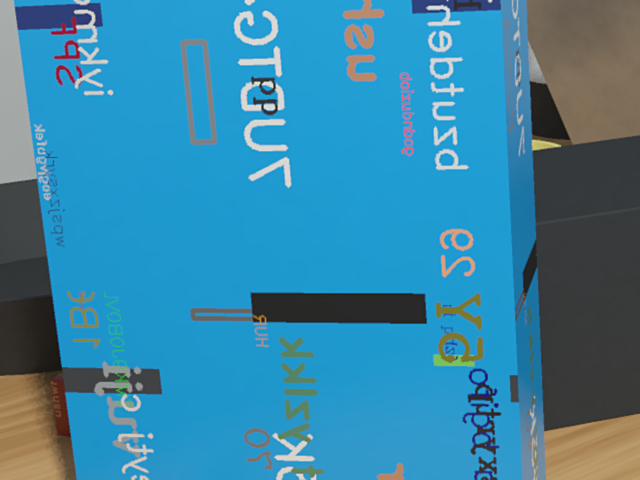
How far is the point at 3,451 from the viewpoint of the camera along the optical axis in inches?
26.20

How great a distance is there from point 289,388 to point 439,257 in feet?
0.230

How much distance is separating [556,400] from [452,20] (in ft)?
0.711

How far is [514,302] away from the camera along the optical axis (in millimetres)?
497

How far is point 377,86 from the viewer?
0.487m

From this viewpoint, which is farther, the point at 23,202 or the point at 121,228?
the point at 23,202

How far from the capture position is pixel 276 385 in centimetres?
52.6

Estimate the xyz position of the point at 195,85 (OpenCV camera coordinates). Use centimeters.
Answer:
(-4.0, -4.9, 50.2)

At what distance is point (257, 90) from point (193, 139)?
0.091 feet

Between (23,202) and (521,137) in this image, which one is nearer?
(521,137)

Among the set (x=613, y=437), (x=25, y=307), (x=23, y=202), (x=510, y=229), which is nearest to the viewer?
(x=510, y=229)

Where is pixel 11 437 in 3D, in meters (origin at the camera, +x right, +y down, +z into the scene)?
(-0.133, 0.085, 0.679)

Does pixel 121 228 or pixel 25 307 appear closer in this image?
pixel 121 228

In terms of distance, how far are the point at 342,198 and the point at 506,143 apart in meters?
0.056

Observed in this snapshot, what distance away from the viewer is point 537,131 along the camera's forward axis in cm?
114.6

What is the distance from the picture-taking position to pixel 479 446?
20.24 inches

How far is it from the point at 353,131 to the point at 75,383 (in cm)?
13.6

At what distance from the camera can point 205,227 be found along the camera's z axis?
515 millimetres

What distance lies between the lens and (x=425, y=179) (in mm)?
492

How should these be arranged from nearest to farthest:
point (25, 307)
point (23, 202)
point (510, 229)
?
point (510, 229), point (25, 307), point (23, 202)

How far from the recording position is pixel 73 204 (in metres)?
0.524

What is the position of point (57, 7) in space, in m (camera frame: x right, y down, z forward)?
(-0.084, -0.074, 0.505)

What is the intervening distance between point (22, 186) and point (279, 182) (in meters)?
0.465
